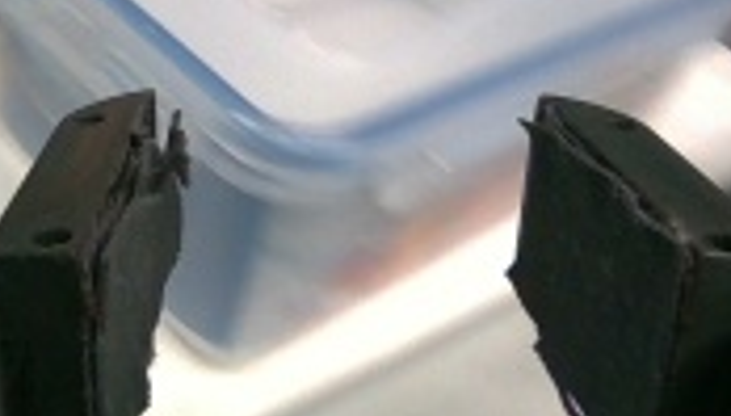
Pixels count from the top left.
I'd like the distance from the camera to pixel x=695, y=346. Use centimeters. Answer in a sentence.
Pixel x=695, y=346 lies at roughly 8.2 cm from the camera.
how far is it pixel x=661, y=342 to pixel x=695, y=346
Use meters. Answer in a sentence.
Measured in 3D, the distance from pixel x=661, y=342 to pixel x=695, y=346 is 0.003 m.
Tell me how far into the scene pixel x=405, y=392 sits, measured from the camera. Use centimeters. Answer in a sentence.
The depth of pixel x=405, y=392 is 44.6 cm.
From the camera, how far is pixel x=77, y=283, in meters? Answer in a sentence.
From the lens, pixel x=77, y=283 is about 0.071 m away.
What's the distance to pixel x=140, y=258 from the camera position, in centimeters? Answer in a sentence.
In camera coordinates, pixel x=140, y=258 has a depth of 8.5 cm.
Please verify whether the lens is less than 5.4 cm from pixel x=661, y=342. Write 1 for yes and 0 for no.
0
